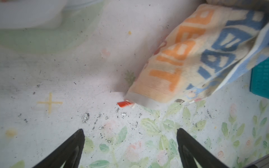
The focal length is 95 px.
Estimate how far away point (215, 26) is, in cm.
15.0
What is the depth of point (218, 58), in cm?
13.6
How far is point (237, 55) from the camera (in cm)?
13.4
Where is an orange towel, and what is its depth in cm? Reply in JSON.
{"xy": [167, 65], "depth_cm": 14.2}
